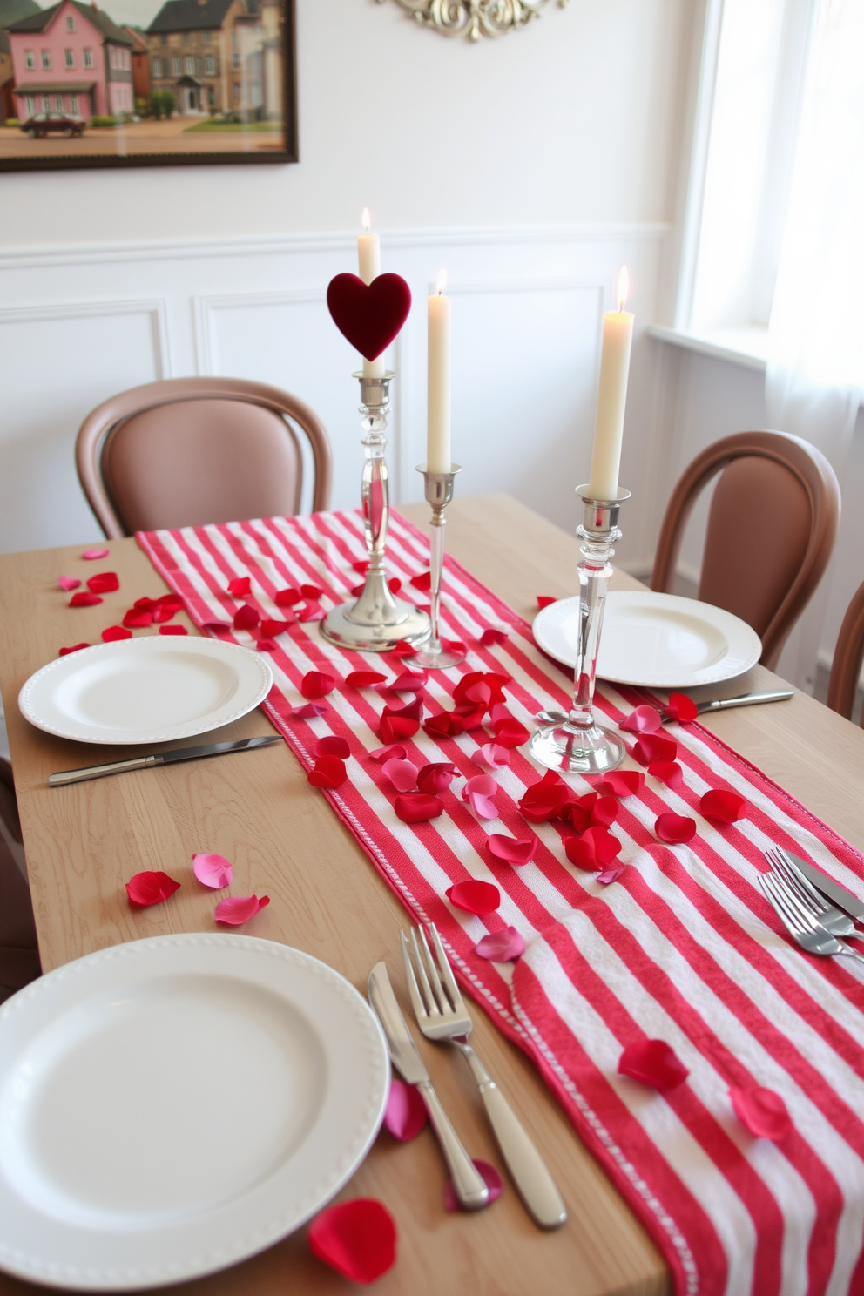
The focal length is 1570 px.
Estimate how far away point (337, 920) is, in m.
1.09
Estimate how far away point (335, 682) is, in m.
1.39
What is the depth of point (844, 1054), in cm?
98.4
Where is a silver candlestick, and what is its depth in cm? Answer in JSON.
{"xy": [376, 594], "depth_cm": 148.7}
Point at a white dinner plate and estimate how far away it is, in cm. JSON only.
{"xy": [145, 690], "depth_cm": 135.3}
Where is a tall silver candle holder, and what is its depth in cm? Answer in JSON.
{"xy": [581, 722], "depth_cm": 126.8}
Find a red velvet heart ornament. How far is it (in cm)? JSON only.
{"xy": [368, 310], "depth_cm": 137.4}
